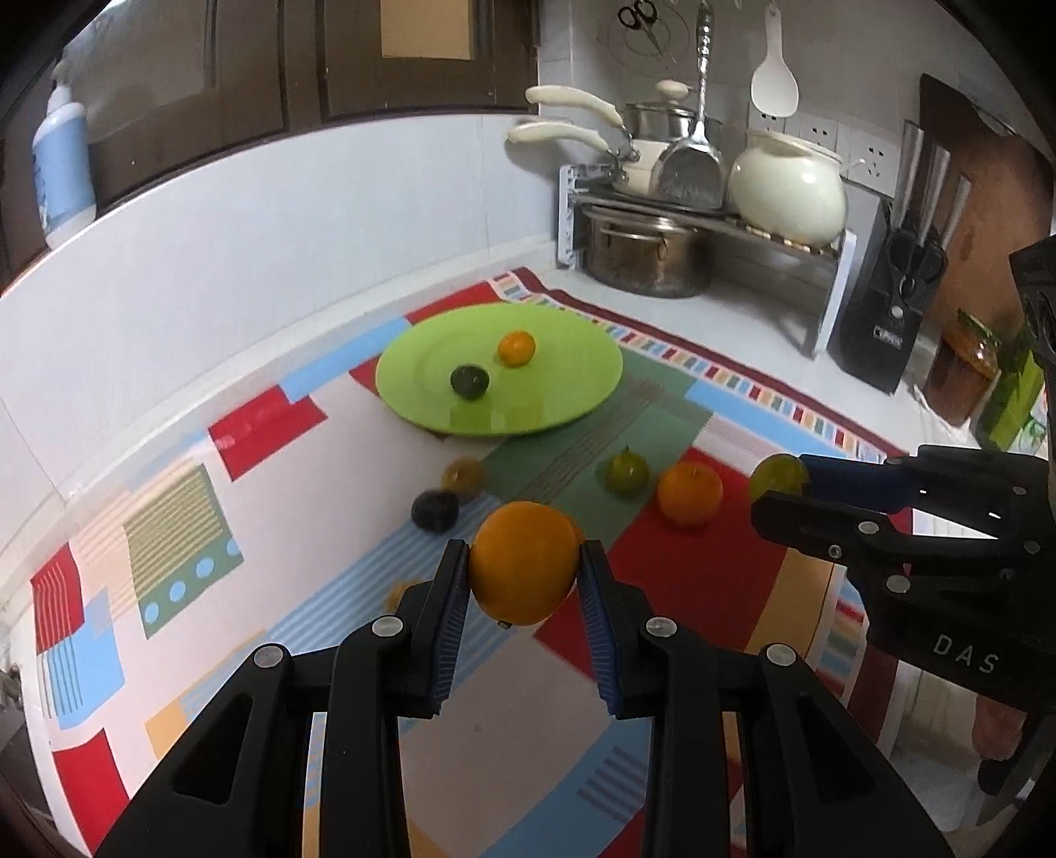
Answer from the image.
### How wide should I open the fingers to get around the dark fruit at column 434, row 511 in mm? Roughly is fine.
28

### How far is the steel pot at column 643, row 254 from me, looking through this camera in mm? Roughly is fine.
471

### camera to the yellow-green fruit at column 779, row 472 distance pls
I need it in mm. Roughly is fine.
133

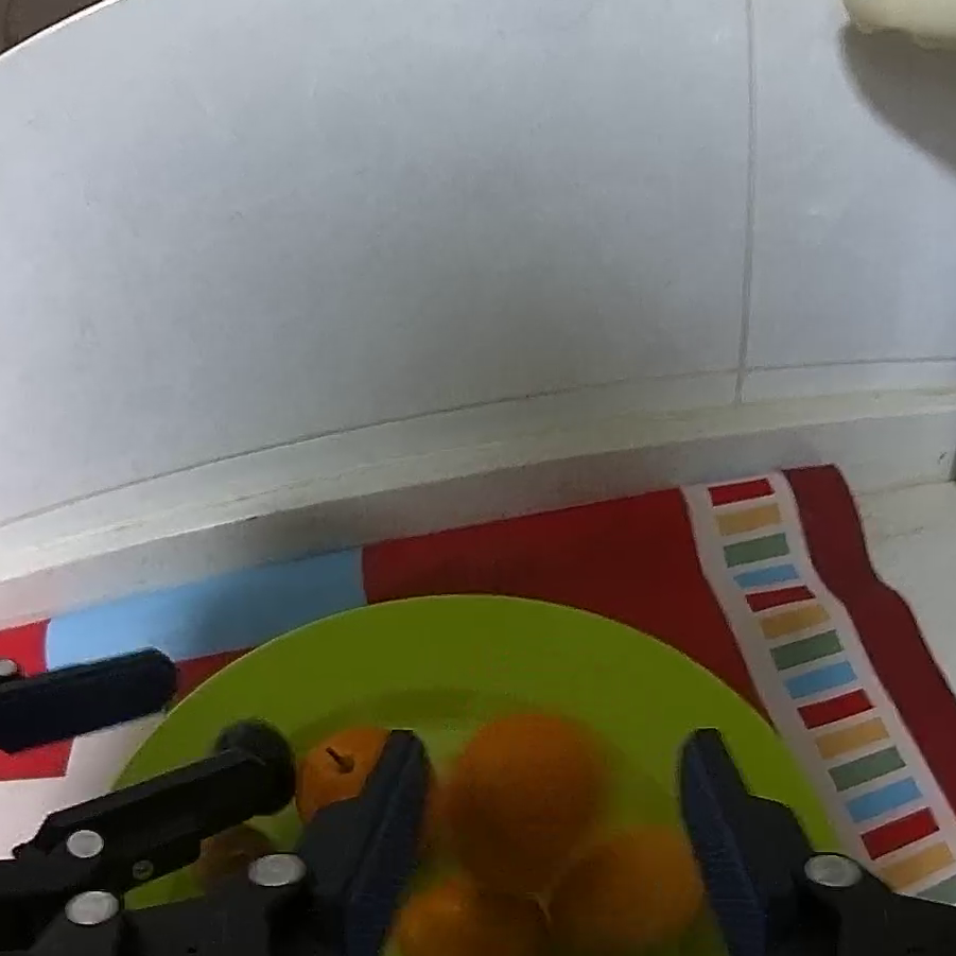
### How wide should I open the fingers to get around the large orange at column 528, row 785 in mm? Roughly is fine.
37

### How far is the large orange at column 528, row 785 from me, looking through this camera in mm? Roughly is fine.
152

